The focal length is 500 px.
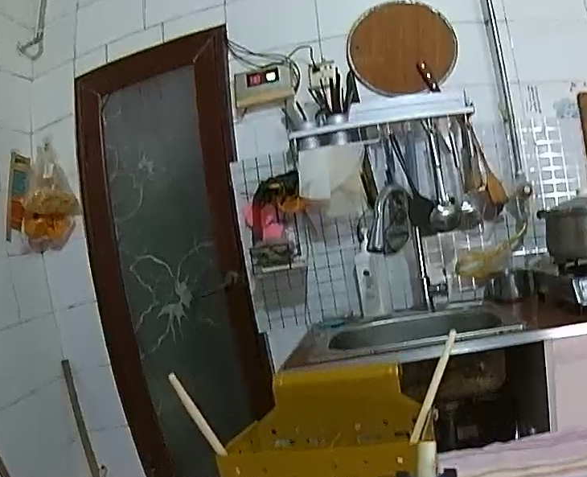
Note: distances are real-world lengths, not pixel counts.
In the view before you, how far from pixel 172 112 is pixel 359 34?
0.715 m

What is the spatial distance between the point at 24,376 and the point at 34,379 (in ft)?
0.173

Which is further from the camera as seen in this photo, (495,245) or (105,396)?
(105,396)

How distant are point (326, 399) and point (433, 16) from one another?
1.586 metres

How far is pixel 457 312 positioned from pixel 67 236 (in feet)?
4.931

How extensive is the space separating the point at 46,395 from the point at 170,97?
119.1 cm

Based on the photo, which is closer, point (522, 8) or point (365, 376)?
point (365, 376)

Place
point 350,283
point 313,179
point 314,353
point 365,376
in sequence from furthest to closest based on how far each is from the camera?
1. point 350,283
2. point 313,179
3. point 314,353
4. point 365,376

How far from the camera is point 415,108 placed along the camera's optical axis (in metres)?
1.563

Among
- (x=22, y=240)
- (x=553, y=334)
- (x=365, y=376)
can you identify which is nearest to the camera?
(x=365, y=376)

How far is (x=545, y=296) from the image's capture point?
4.398ft

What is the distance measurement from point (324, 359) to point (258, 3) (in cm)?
133.0

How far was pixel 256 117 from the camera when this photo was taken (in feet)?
5.622

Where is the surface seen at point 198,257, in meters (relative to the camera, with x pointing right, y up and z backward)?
(-0.345, -0.056, -1.781)

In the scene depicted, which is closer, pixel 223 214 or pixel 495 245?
pixel 495 245

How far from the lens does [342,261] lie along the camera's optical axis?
1650 mm

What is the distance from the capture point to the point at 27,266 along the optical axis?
1.790 m

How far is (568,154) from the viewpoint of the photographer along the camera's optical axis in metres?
1.512

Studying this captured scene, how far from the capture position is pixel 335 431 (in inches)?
14.87

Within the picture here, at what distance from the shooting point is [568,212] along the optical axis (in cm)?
117.4

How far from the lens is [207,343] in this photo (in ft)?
5.849

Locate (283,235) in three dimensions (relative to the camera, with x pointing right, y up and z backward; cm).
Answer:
(-3.4, 1.1, -165.7)

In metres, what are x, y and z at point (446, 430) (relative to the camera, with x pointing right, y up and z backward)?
(0.435, -0.552, -1.304)
